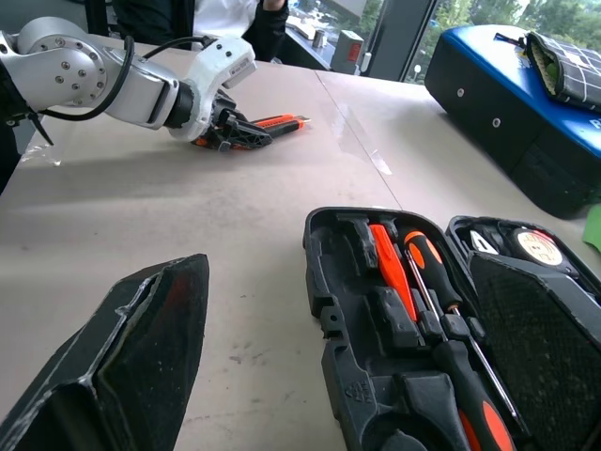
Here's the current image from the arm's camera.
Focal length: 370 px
the slim all-orange tester @ (386, 267) camera depth: 31.3 cm.
closest between the surface at (593, 346) and the surface at (279, 304): The surface at (593, 346).
the surface at (395, 329) / the slim all-orange tester @ (386, 267) distance: 6.2 cm.
which nearer the surface at (217, 396) or the surface at (88, 74): The surface at (217, 396).
the surface at (395, 329) distance to camera: 26.5 cm.
the surface at (422, 383) depth: 23.8 cm.
spatial distance the surface at (279, 304) to the surface at (217, 396): 8.2 cm.
